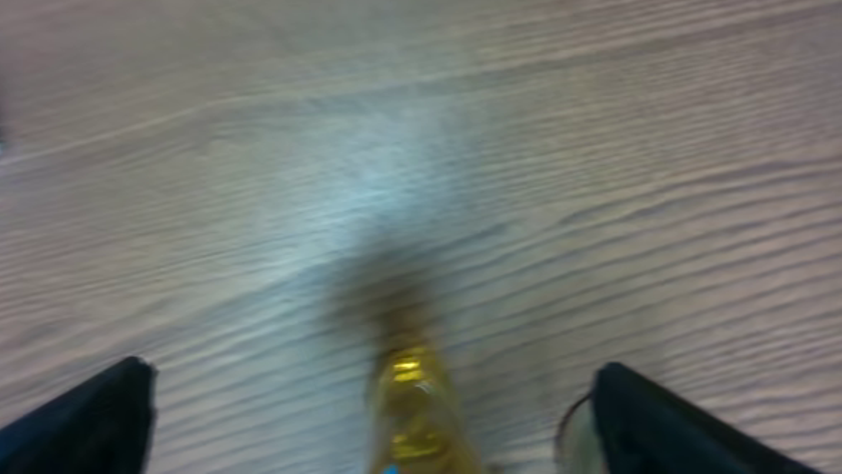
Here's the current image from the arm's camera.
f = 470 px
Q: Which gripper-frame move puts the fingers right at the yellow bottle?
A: 15 mm right / 90 mm down / 58 mm forward
